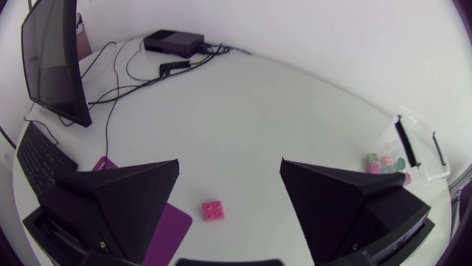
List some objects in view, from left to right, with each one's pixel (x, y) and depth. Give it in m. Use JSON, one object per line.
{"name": "purple mouse pad", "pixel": [173, 224], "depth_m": 0.235}
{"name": "pink toy block", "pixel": [212, 210], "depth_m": 0.243}

